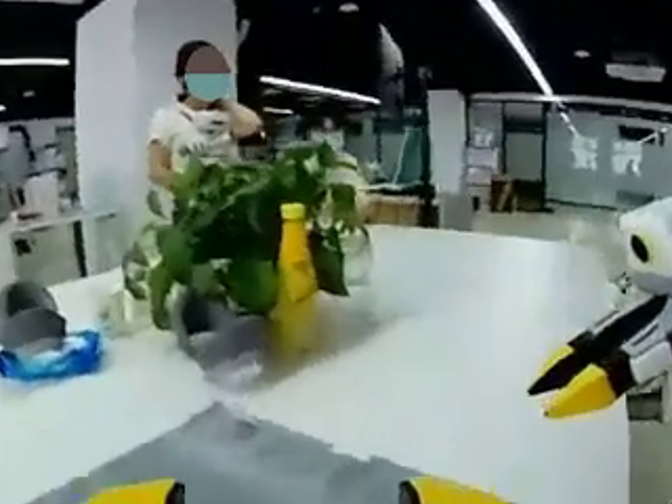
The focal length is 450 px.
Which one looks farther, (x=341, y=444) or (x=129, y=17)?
(x=129, y=17)

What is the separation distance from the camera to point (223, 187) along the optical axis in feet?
1.95

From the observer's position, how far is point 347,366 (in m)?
0.58

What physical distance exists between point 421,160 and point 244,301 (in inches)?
60.37

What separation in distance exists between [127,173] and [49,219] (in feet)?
2.53

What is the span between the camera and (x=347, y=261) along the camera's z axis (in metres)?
0.70

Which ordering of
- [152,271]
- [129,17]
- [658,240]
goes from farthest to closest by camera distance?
[129,17], [152,271], [658,240]

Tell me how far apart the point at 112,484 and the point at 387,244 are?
114.4 centimetres

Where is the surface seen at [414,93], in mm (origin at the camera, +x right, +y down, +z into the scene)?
(370, -737, 1954)

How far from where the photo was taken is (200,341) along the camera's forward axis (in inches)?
23.44

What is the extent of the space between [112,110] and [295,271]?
325.1 cm

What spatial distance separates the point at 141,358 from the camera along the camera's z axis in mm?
592

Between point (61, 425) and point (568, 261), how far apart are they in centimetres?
126.9

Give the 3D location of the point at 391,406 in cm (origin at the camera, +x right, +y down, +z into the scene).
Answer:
(6.4, 17.2, 47.6)

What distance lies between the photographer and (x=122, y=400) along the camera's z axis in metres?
0.47

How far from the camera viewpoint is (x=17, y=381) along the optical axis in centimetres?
48.6

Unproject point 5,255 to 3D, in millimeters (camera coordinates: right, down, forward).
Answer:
(-1971, -15, 2127)

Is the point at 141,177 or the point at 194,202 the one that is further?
the point at 141,177

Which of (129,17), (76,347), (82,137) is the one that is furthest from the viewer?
(82,137)

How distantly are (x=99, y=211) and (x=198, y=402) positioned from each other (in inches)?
115.73

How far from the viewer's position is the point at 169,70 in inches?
123.22

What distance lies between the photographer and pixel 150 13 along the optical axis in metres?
2.90

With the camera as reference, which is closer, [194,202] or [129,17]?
[194,202]
